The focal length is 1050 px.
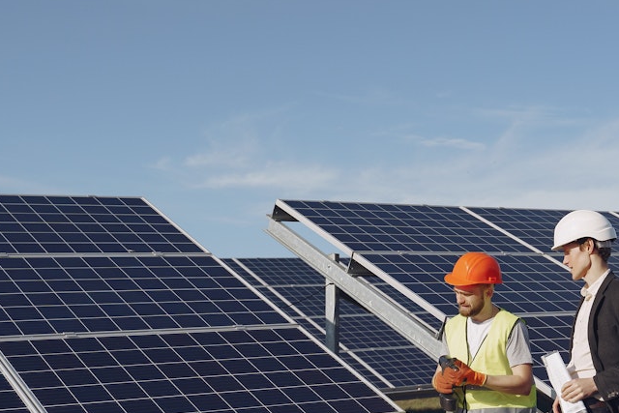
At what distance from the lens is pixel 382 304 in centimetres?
1224

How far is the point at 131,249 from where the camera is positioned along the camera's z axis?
11.9m

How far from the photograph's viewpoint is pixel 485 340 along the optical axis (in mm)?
8412

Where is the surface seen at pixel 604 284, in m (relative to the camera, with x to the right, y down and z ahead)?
(2.16, 0.58, 7.50)

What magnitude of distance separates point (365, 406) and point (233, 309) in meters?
2.07

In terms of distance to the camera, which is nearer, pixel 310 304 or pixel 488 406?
pixel 488 406

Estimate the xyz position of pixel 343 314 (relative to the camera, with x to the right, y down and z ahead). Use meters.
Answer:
(0.77, 2.38, 23.11)

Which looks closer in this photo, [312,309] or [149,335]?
[149,335]

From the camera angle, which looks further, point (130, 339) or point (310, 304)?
point (310, 304)

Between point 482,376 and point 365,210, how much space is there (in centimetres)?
713

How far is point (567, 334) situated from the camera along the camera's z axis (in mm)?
11848

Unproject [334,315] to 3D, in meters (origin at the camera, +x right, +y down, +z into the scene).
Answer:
(0.31, 1.34, 12.90)

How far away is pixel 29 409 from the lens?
832cm

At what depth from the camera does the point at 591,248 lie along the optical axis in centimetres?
758

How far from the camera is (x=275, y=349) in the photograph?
32.9ft

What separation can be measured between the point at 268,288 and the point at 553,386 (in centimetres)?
1413

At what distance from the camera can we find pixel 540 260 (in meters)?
14.6

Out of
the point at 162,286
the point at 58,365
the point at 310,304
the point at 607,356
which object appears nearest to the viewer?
the point at 607,356

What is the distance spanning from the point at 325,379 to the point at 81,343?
217 cm

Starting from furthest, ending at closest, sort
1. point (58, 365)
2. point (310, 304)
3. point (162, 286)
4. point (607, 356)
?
point (310, 304), point (162, 286), point (58, 365), point (607, 356)

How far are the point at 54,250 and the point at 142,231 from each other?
1.31 m

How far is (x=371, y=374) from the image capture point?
752 inches

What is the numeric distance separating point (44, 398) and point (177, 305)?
227cm
